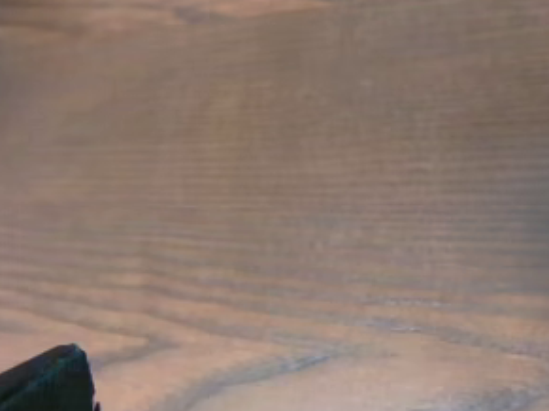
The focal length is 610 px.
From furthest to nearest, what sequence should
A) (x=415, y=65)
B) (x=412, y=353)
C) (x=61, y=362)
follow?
(x=415, y=65)
(x=412, y=353)
(x=61, y=362)

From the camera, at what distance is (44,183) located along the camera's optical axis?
371 millimetres

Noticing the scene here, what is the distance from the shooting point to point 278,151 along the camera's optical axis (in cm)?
30.7

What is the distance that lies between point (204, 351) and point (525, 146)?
0.170m

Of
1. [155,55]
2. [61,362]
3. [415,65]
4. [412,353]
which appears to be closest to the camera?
[61,362]

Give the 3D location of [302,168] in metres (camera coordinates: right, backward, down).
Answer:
(0.015, -0.298, -0.018)

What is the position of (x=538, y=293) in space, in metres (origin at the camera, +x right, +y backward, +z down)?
(0.104, -0.230, 0.035)

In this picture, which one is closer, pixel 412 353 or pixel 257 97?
pixel 412 353

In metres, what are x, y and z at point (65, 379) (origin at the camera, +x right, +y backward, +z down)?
(-0.029, -0.096, 0.025)

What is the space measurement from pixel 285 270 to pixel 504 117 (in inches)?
4.75

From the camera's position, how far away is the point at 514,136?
0.255m

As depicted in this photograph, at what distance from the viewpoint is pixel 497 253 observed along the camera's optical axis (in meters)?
0.242

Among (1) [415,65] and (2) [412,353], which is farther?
(1) [415,65]

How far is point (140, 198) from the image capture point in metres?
0.336

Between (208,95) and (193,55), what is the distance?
3.1 centimetres

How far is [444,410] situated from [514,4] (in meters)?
0.188

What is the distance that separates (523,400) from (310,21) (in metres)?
0.216

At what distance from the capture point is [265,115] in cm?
31.9

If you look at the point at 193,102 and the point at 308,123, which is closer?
the point at 308,123

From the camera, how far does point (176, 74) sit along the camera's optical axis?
0.356 meters

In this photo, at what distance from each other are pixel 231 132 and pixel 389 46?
93 mm

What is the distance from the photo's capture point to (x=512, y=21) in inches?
10.77

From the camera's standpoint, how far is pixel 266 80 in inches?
12.84
